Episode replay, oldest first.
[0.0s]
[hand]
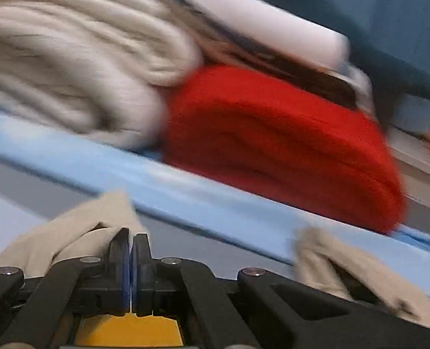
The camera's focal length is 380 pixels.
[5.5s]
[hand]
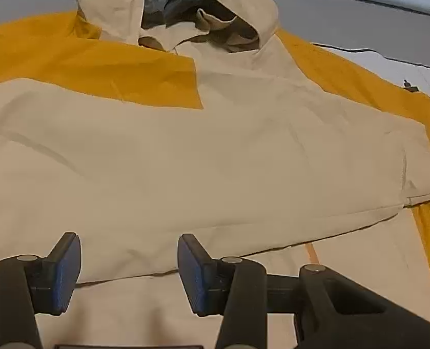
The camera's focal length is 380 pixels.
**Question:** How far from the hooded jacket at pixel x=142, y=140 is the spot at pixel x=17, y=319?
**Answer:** The distance is about 0.267 metres.

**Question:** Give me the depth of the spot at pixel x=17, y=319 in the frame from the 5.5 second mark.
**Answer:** I'd say 0.067 metres.

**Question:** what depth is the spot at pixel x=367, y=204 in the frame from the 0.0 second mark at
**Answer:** Its depth is about 0.782 metres.

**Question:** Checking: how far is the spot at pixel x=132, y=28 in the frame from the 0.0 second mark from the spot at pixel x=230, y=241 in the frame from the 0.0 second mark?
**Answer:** 0.489 metres or so.

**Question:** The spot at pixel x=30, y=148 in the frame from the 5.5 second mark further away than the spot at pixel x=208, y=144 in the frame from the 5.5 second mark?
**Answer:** no

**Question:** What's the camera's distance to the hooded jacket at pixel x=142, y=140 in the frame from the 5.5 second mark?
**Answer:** 0.326 metres.

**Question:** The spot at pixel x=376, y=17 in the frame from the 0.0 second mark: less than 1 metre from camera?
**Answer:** no

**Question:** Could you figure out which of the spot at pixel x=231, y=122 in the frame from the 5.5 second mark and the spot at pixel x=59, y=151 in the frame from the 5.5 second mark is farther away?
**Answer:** The spot at pixel x=231, y=122 in the frame from the 5.5 second mark, it's more distant.

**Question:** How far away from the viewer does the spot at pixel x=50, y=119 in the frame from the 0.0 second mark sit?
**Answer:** The spot at pixel x=50, y=119 in the frame from the 0.0 second mark sits about 0.775 metres away.

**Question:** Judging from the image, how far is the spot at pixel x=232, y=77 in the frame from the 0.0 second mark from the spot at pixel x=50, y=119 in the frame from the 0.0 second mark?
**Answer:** About 0.408 metres.

